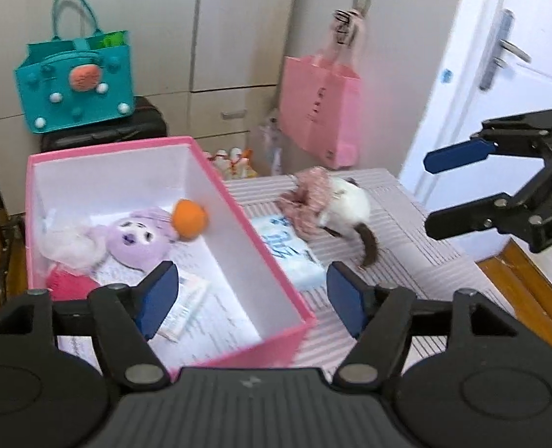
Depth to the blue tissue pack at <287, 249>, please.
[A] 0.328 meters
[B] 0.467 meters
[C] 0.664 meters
[B]
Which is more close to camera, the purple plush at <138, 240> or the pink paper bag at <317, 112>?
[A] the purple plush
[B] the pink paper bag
[A]
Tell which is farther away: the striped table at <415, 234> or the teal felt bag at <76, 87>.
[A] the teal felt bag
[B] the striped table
[A]
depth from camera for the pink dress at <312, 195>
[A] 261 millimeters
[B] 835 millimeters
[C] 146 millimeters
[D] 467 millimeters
[D]
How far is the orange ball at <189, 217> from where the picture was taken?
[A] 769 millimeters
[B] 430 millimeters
[B]
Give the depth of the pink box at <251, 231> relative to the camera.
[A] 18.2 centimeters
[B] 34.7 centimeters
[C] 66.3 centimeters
[B]
